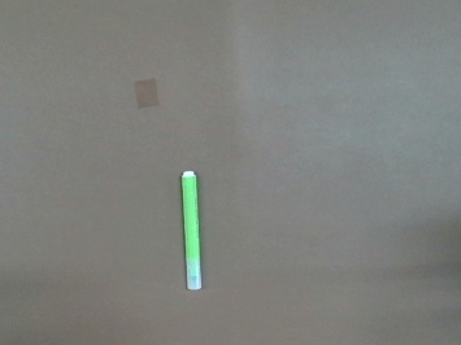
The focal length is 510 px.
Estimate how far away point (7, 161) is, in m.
0.56
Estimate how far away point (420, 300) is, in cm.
57.2
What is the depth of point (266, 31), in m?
0.54
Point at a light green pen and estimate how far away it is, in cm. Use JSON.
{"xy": [190, 179], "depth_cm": 55.6}
